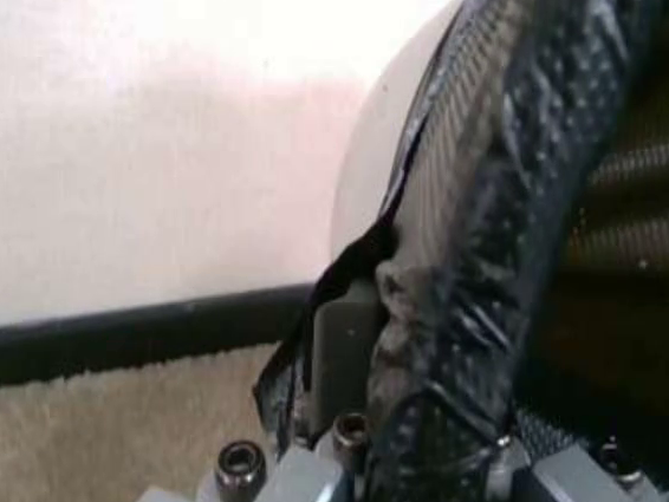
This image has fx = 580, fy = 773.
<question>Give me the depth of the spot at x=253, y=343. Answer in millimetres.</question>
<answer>554 millimetres.</answer>
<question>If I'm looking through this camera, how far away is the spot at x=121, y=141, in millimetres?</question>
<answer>394 millimetres.</answer>
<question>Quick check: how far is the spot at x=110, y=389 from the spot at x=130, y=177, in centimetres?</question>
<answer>15.8 centimetres.</answer>
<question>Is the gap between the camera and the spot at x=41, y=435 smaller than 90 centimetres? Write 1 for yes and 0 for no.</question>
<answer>1</answer>
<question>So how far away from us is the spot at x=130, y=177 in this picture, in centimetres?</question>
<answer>41.4 centimetres.</answer>
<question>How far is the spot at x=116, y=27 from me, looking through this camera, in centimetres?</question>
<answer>34.9 centimetres.</answer>
